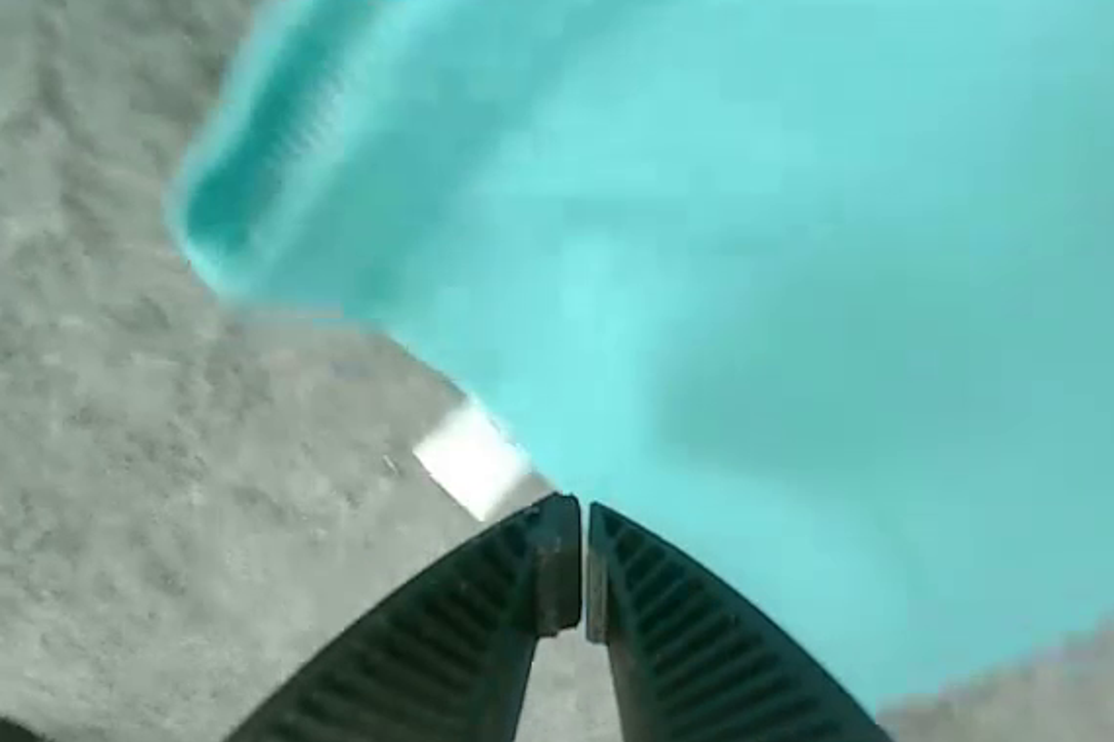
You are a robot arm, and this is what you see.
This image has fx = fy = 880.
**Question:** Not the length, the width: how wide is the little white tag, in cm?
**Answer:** 2.1

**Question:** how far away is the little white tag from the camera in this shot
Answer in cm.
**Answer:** 17.9

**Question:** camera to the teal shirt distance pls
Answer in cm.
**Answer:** 14.3

